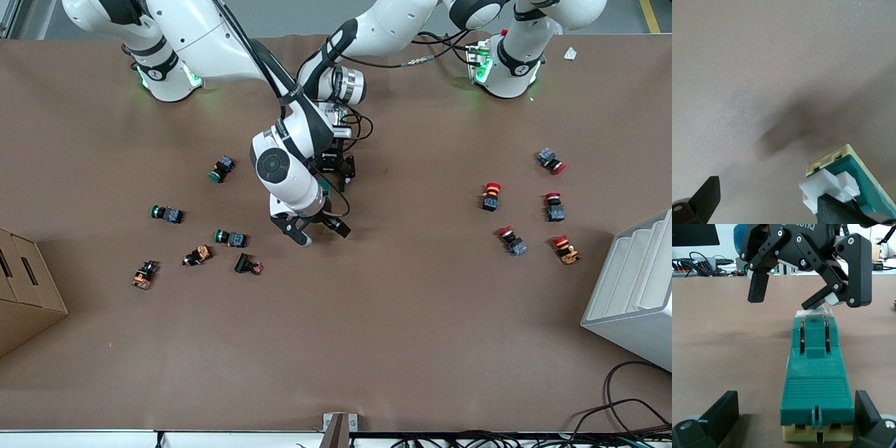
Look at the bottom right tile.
- measured fingertip distance to the load switch @ x=816, y=380: 39 millimetres
